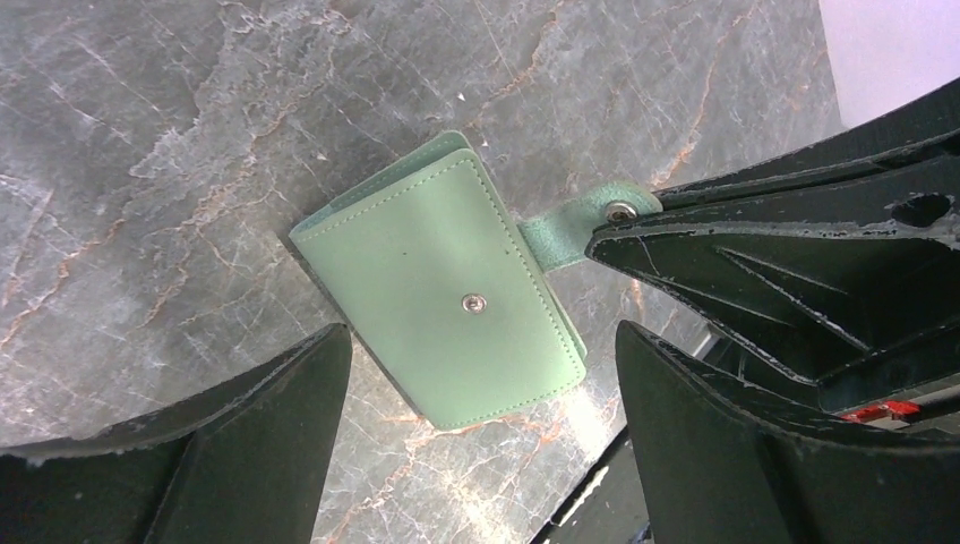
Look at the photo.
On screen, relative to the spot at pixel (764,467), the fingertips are higher.
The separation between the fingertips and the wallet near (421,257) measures 0.04 meters.
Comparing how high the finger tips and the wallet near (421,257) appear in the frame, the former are lower.
